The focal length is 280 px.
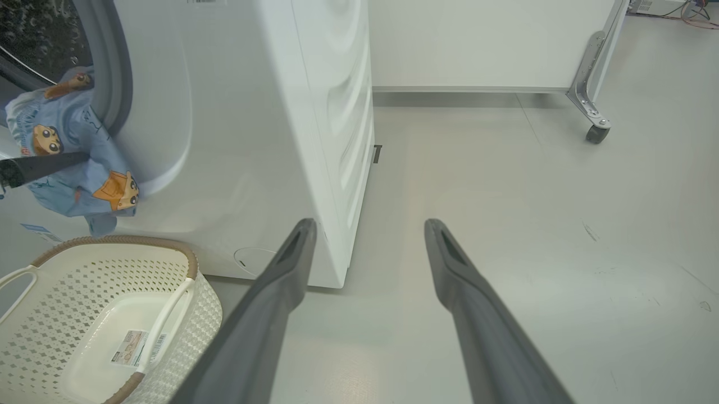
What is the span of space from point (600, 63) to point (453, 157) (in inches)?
19.29

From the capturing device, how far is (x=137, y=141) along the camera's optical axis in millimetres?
289

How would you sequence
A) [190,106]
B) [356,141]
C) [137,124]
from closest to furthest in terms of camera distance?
[190,106]
[137,124]
[356,141]

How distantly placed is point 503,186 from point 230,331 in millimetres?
690

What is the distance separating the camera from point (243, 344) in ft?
0.197

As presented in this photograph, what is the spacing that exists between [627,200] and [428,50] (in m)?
0.611

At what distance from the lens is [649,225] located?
0.523 meters

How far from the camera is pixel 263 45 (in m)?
0.185

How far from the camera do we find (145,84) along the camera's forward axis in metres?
0.237

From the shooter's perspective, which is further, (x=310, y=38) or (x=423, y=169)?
(x=423, y=169)

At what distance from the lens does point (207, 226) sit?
0.363 meters

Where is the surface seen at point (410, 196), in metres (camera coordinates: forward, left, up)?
(0.641, -0.121, 0.065)

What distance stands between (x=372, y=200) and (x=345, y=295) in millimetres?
253

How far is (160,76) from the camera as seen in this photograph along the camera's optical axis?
0.750ft

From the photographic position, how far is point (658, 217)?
0.535 meters

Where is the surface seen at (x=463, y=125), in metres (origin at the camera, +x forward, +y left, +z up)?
(0.829, -0.318, 0.303)

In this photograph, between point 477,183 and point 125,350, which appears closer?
point 125,350

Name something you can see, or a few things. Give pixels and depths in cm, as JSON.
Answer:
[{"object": "caster", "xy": [594, 133], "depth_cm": 69.6}]
